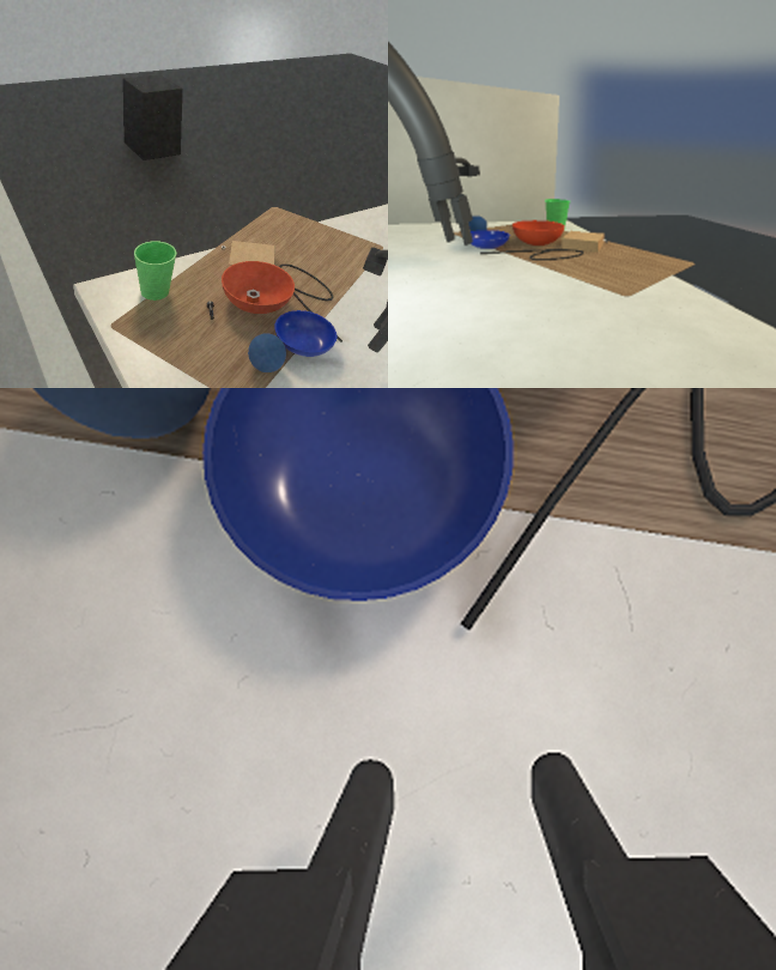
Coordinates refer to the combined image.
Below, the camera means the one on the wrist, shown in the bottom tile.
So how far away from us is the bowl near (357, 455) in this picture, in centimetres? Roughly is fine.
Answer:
19 centimetres.
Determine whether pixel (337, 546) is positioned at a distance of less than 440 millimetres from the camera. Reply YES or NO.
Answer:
YES.
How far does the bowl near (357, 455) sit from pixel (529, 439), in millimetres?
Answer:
78 millimetres.
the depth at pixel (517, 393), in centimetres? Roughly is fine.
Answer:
19 centimetres.
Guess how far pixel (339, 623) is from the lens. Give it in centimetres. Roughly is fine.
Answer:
20 centimetres.
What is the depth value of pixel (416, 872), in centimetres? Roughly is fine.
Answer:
19 centimetres.
